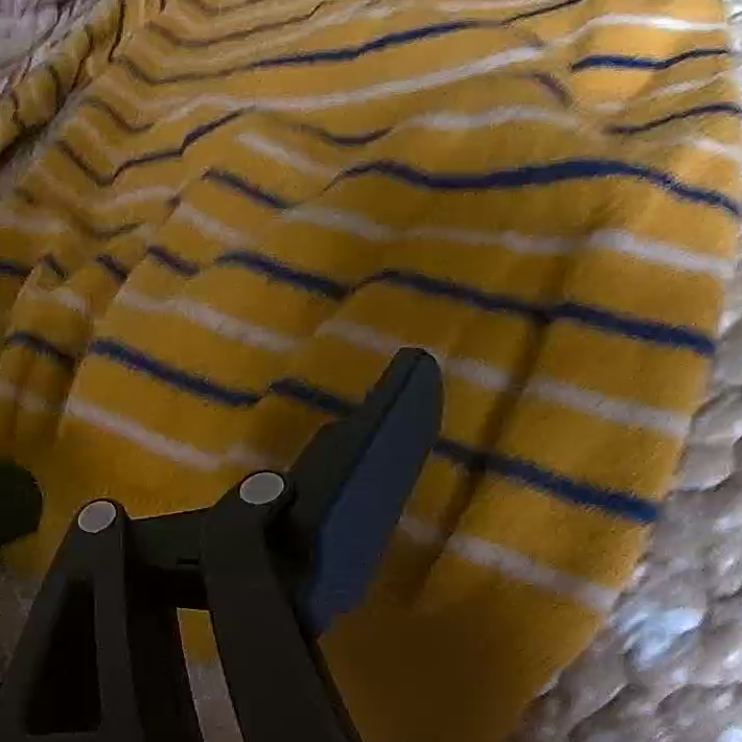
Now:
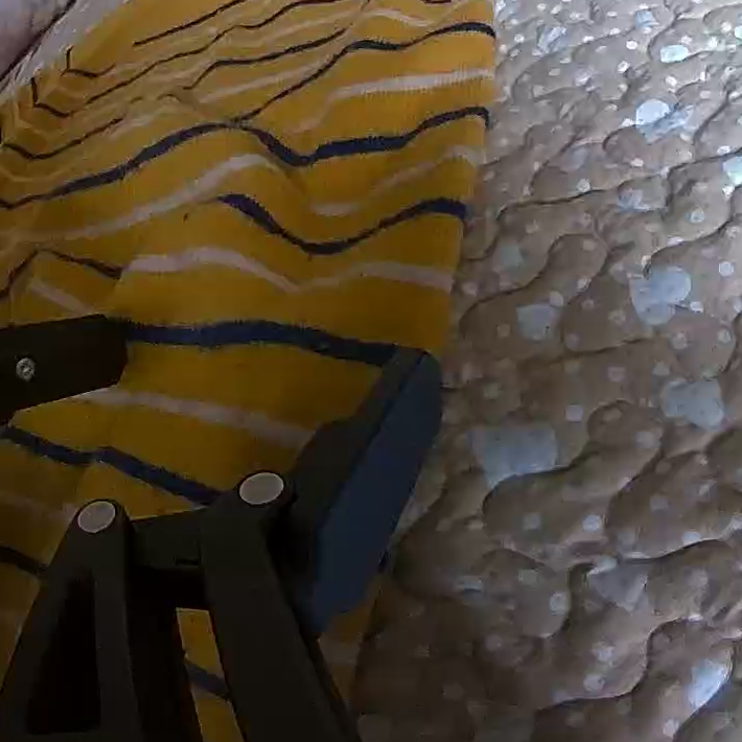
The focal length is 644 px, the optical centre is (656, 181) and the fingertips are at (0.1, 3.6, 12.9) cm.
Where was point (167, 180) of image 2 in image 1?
[426, 62]
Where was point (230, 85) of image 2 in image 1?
[454, 2]
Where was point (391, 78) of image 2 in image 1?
[647, 16]
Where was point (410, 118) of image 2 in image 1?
[669, 49]
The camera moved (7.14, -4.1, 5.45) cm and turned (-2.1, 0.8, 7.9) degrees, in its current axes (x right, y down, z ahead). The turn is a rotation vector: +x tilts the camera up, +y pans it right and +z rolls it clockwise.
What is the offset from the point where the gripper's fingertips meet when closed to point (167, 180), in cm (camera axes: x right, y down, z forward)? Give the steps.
In image 1: (426, 62)
Lens distortion: too large to triangulate
Depth ~ 17.0 cm
Right of the camera ~ -16.4 cm
Down from the camera ~ 0.0 cm
Offset = (right, down, depth) - fingertips = (-16.4, 0.0, 17.0) - (0.1, 3.6, 12.9) = (-16.5, -3.6, 4.1) cm
Between the fingers? no
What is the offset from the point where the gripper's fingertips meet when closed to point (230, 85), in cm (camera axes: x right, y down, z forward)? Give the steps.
In image 1: (454, 2)
Lens distortion: too large to triangulate
Depth ~ 23.0 cm
Right of the camera ~ -18.3 cm
Down from the camera ~ -4.1 cm
Offset = (right, down, depth) - fingertips = (-18.3, -4.1, 23.0) - (0.1, 3.6, 12.9) = (-18.4, -7.7, 10.1) cm
Between the fingers? no
